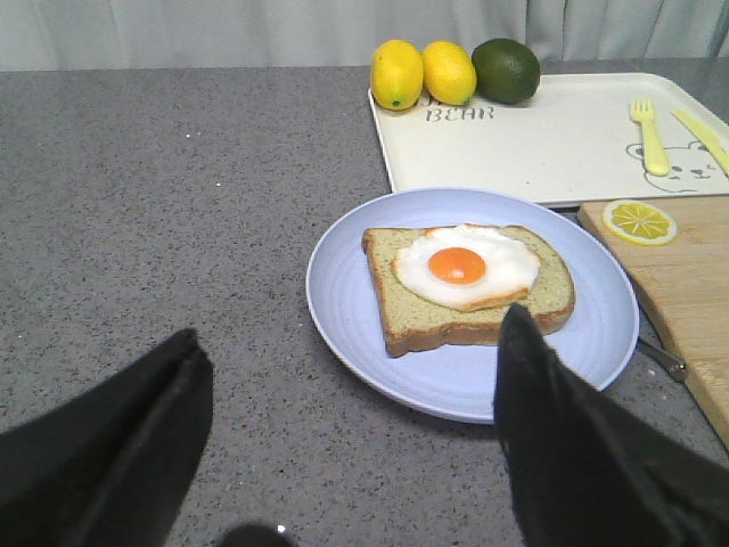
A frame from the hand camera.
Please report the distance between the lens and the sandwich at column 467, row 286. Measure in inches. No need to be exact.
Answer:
15
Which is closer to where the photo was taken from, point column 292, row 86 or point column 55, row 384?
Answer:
point column 55, row 384
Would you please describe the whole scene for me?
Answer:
A dark speckled surface holds a round pale plate with what looks like a slice of bread and a fried egg. Behind it are a white tray with a bear drawing and some yellow and dark green fruits, and a wooden board is on the right. Dark, blurry gripper fingers show at the bottom of the view.
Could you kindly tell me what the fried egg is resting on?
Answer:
The fried egg is resting on a slice of bread.
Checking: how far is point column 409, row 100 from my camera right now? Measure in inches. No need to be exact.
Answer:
25
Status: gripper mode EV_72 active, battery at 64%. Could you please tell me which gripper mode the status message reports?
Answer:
EV_72
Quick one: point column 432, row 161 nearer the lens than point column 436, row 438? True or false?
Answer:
false
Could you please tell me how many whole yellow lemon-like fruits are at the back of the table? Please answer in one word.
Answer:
Two
